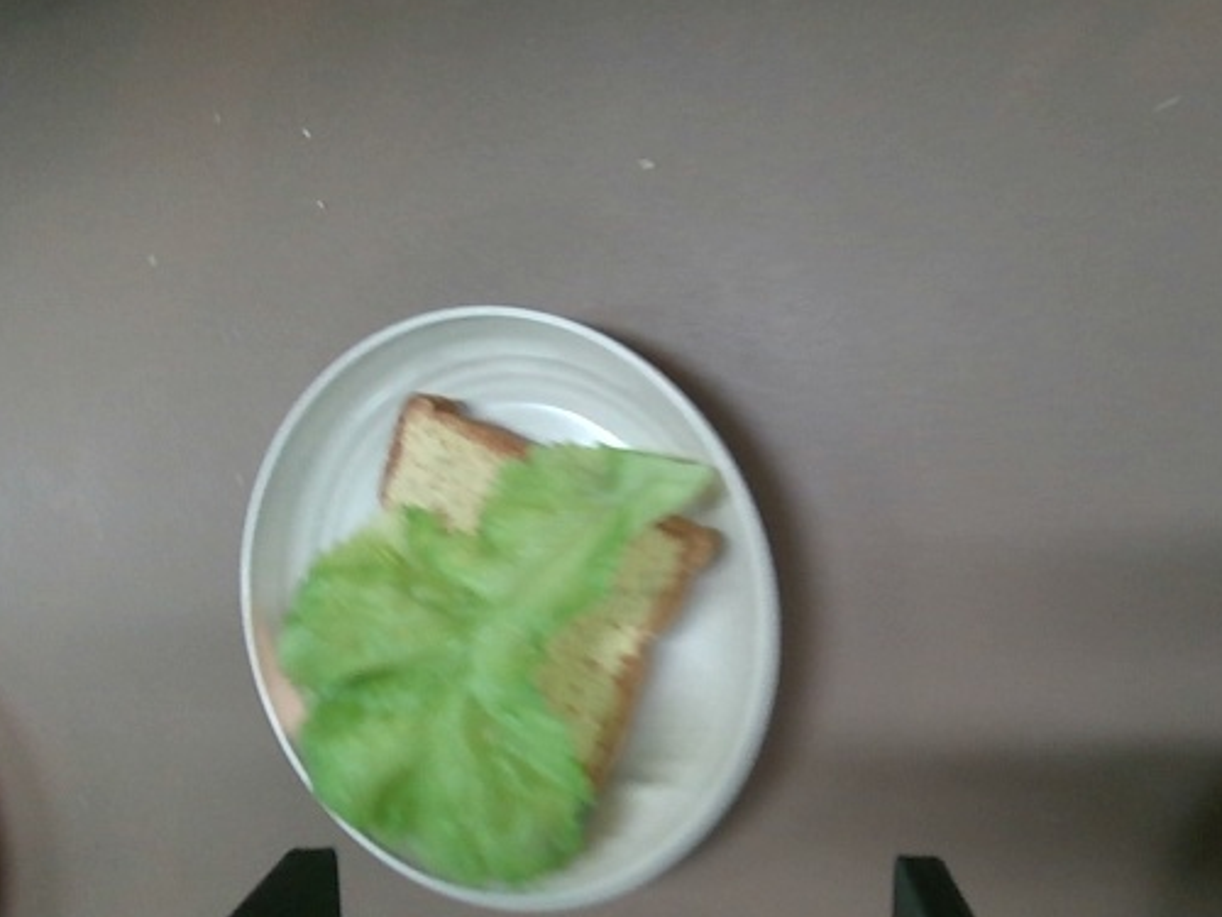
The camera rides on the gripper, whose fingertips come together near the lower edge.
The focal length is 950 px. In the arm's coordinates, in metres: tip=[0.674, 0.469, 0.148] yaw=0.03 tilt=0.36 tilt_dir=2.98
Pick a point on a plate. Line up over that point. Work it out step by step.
Plate: at (724, 707)
Where the gripper would land: (811, 693)
Offset right in the image ≈ -0.026 m
Offset up in the image ≈ -0.004 m
Image right, in the arm's axes = (cos(yaw), sin(yaw)) = (cos(0.03), sin(0.03)) = (1.000, 0.030)
Image up, in the arm's axes = (-sin(yaw), cos(yaw)) = (-0.030, 1.000)
Move = offset right × image right + offset up × image up = -0.026 × (1.000, 0.030) + (-0.004) × (-0.030, 1.000) = (-0.026, -0.005) m
Target = tip + move = (0.674, 0.469) + (-0.026, -0.005) = (0.648, 0.464) m
Distance to move = √((-0.026)² + (-0.005)²) = 0.026 m
Lined up before moving (within 0.02 m)? 0.026 ≥ 0.02, so no
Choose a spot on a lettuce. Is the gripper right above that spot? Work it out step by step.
Lettuce: at (458, 688)
Where the gripper would land: (811, 693)
Offset right in the image ≈ -0.108 m
Offset up in the image ≈ 0.002 m
Image right, in the arm's axes = (cos(yaw), sin(yaw)) = (cos(0.03), sin(0.03)) = (1.000, 0.030)
Image up, in the arm's axes = (-sin(yaw), cos(yaw)) = (-0.030, 1.000)
Move = offset right × image right + offset up × image up = -0.108 × (1.000, 0.030) + 0.002 × (-0.030, 1.000) = (-0.108, -0.001) m
Target = tip + move = (0.674, 0.469) + (-0.108, -0.001) = (0.566, 0.468) m
Distance to move = √((-0.108)² + (-0.001)²) = 0.108 m
Lined up (within 0.02 m)? 0.108 ≥ 0.02, so no
